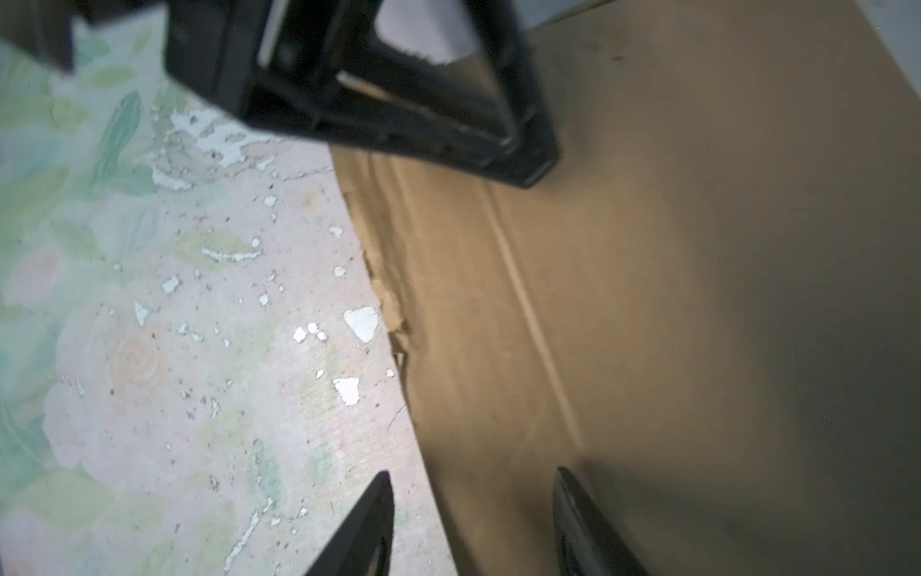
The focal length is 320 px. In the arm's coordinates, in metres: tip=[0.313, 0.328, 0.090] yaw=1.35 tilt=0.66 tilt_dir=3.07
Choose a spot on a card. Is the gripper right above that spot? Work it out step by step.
Card: at (648, 299)
Going straight down, the gripper lands at: (469, 473)
Offset right in the picture ≈ 0.061 m
Offset up in the picture ≈ 0.053 m
Picture right, in the arm's axes = (cos(yaw), sin(yaw)) = (cos(1.35), sin(1.35)) = (0.219, 0.976)
Picture up, in the arm's axes = (-sin(yaw), cos(yaw)) = (-0.976, 0.219)
Move = offset right × picture right + offset up × picture up = 0.061 × (0.219, 0.976) + 0.053 × (-0.976, 0.219) = (-0.038, 0.071) m
Goal = tip + move = (0.313, 0.328) + (-0.038, 0.071) = (0.275, 0.399) m
Distance to move = √((-0.038)² + 0.071²) = 0.081 m
Lined up (within 0.02 m)? 0.081 ≥ 0.02, so no
